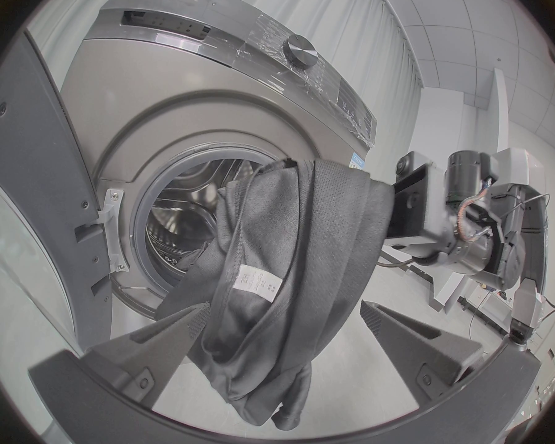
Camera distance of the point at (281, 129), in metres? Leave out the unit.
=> 0.236
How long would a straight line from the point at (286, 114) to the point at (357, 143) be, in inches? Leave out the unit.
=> 8.2
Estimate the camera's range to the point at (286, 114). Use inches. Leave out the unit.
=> 8.7
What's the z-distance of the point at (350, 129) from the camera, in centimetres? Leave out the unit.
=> 29.5
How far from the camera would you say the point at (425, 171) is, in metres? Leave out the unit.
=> 0.077
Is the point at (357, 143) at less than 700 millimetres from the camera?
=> Yes.
